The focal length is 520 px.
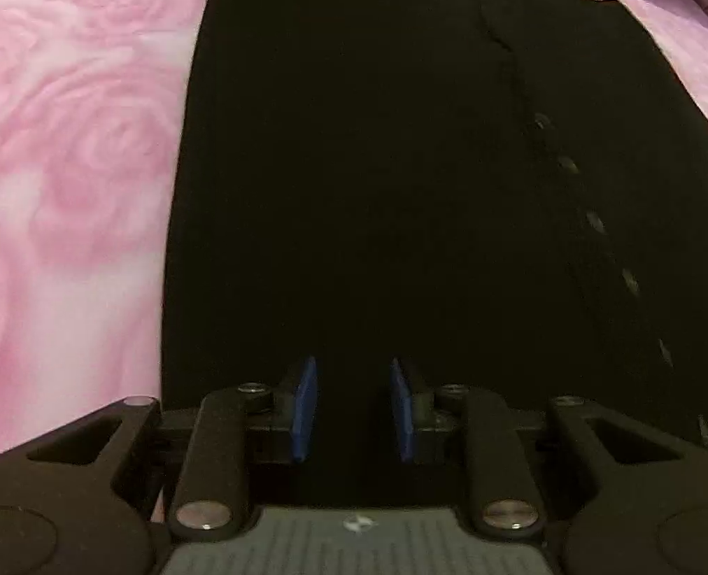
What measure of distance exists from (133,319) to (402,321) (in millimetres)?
95

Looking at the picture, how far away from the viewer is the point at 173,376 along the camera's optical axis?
160 millimetres

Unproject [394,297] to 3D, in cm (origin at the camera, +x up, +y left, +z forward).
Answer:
(-0.4, -1.5, 18.9)

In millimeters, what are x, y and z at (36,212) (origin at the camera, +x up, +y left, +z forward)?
(28, 130, 184)

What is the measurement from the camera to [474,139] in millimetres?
251

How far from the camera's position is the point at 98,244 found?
18.4cm

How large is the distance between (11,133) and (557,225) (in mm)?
265

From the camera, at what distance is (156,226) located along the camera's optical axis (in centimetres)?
19.6

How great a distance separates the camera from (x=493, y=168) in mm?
245

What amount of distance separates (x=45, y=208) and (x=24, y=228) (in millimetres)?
13

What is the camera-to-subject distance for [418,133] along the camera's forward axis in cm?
24.3

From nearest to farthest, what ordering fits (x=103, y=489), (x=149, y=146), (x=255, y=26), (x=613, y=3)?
(x=103, y=489)
(x=149, y=146)
(x=255, y=26)
(x=613, y=3)

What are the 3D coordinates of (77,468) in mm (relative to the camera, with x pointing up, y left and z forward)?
(-27, 40, 65)

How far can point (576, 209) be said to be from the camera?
0.807 ft

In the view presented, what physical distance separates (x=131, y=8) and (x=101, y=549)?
1.036 ft

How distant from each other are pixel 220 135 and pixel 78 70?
0.098 metres

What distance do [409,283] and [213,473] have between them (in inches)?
5.28

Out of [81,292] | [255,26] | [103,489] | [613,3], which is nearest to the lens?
[103,489]

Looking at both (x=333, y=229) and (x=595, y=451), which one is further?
(x=333, y=229)

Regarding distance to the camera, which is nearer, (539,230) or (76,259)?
(76,259)

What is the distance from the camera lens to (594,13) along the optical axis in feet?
1.389

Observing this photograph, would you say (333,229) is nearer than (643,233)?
Yes

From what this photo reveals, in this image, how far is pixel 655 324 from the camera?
0.714 ft
